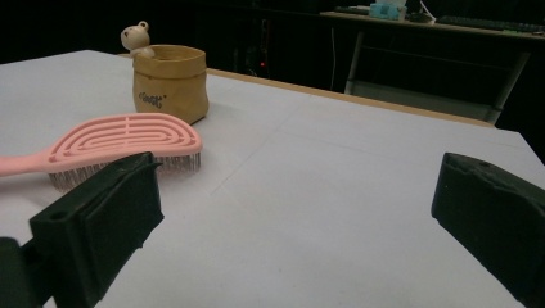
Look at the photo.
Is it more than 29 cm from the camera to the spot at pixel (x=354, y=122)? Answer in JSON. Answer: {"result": true}
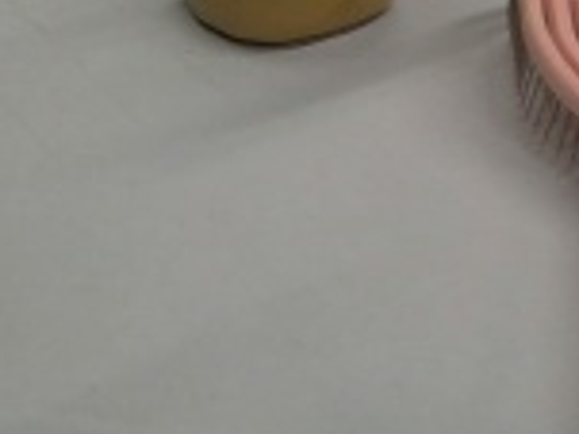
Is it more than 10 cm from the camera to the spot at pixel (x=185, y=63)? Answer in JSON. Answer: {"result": true}
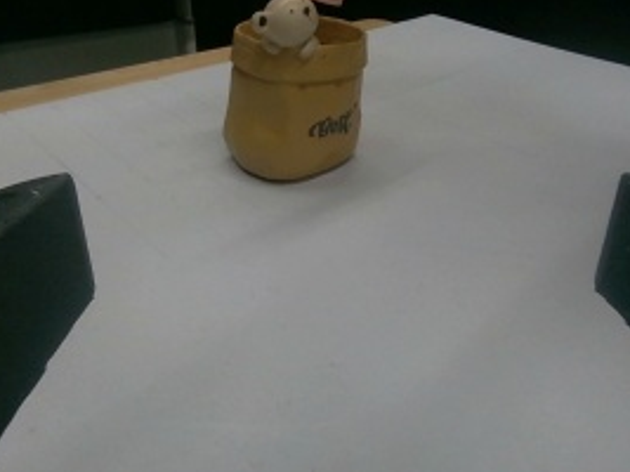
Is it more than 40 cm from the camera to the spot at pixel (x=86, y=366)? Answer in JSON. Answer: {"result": false}
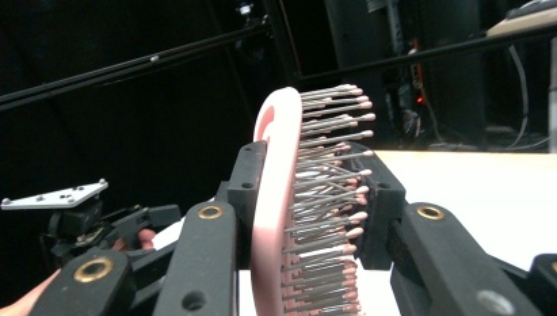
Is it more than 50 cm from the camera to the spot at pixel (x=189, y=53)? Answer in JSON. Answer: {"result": true}
